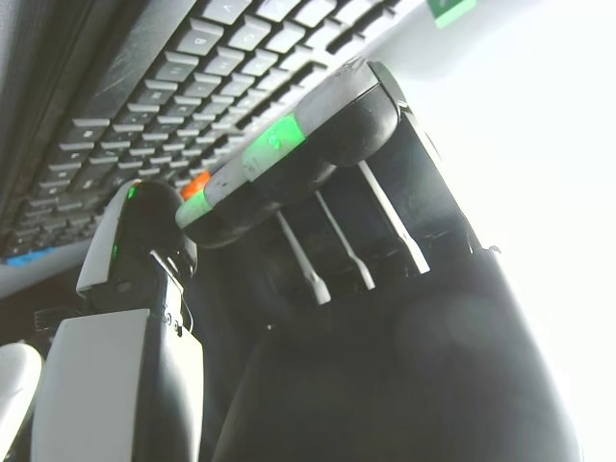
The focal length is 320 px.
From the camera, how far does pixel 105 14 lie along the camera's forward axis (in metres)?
0.10

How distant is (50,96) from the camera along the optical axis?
0.13m

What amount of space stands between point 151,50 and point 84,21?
0.075 feet

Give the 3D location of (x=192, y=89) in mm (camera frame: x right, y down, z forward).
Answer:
(-68, -78, 158)

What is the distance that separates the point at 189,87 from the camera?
0.16 meters

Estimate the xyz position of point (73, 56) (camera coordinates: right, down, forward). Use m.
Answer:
(-0.095, -0.070, 0.114)

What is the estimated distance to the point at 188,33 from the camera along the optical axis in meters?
0.12

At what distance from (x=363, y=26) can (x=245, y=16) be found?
7.2 centimetres

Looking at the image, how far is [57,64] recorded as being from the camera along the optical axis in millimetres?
117

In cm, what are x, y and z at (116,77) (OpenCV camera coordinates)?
(-8.7, -6.9, 12.7)

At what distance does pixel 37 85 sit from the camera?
0.13 m

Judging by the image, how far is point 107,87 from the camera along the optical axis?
13.0cm

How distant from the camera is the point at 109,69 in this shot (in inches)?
4.79

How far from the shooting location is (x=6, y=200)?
20.2 cm

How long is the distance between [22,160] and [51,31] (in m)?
0.09

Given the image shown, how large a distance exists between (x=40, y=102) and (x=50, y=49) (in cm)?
3.1
